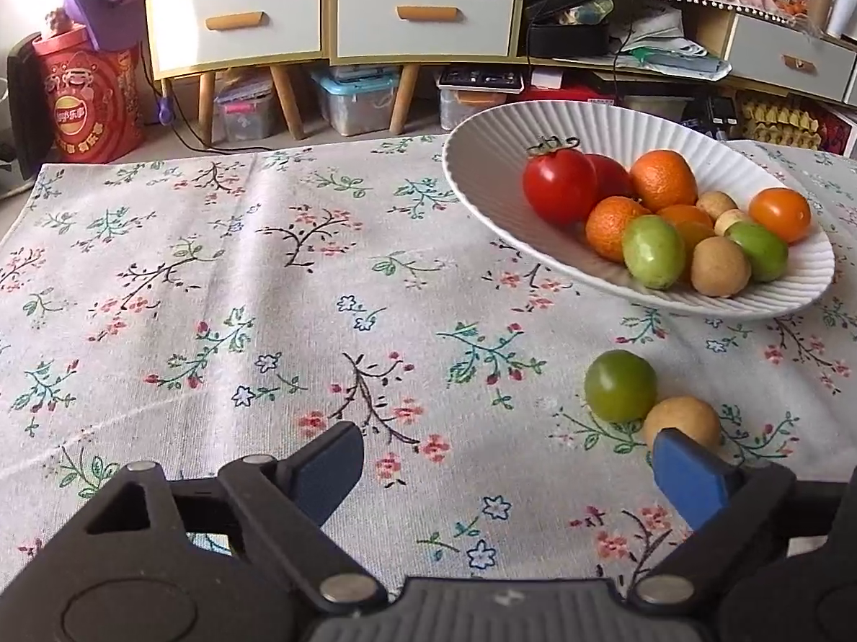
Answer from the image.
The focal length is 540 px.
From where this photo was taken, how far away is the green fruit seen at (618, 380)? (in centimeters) 18.8 centimeters, roughly.
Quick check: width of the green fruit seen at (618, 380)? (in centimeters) I'd say 2.7 centimeters.
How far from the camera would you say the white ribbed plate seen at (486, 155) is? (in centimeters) The depth is 27.5 centimeters.
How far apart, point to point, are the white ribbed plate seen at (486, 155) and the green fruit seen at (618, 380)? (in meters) Close to 0.146 meters.
